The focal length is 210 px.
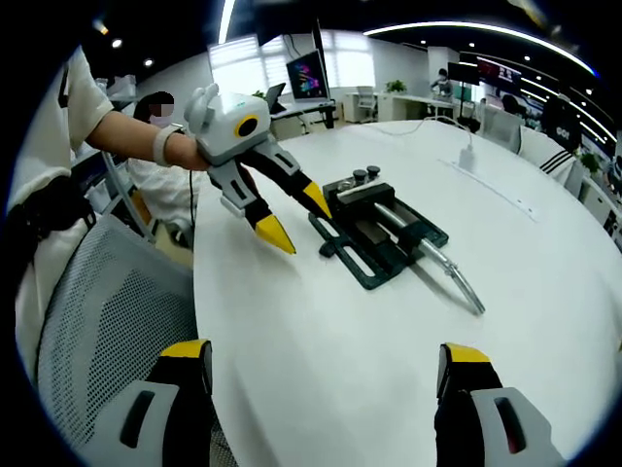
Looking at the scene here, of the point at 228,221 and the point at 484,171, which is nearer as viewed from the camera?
the point at 228,221

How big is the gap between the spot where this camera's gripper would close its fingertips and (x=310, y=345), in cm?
5.2

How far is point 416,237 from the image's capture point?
7.44 inches

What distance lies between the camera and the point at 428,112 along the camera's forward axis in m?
3.140

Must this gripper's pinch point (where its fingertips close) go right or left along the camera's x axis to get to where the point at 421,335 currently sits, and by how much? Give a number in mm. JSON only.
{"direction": "right", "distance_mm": 87}

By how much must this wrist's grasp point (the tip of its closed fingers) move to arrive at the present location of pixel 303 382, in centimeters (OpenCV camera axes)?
(-1.8, 5.1, 1.9)

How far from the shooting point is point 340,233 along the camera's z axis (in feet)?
0.871

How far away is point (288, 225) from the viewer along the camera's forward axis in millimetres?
298

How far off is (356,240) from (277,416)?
0.673 feet

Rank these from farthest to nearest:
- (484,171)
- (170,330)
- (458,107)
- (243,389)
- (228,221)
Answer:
(458,107) > (484,171) > (228,221) > (170,330) > (243,389)

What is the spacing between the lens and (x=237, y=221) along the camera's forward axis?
0.326 metres

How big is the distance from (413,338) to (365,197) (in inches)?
6.68

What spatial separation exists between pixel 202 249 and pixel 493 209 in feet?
1.663

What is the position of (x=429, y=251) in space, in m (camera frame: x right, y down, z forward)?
(0.107, 0.004, 0.185)

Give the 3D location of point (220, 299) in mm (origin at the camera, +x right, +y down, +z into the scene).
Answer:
(-118, 61, 215)

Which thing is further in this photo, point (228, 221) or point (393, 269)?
point (228, 221)

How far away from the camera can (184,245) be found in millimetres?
993

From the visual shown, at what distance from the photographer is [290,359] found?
161mm

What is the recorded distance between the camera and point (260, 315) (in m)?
0.196

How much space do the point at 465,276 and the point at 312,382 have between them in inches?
7.77

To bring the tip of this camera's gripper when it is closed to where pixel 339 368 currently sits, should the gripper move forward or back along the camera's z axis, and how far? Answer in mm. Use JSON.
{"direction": "forward", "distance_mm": 26}

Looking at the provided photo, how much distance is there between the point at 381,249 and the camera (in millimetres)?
212

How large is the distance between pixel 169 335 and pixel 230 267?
123mm

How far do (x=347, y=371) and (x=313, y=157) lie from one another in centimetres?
48.6

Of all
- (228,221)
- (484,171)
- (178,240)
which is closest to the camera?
(228,221)

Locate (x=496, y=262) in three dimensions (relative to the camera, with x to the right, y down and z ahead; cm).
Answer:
(23.1, 2.0, 20.0)

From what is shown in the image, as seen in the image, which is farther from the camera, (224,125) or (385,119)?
(385,119)
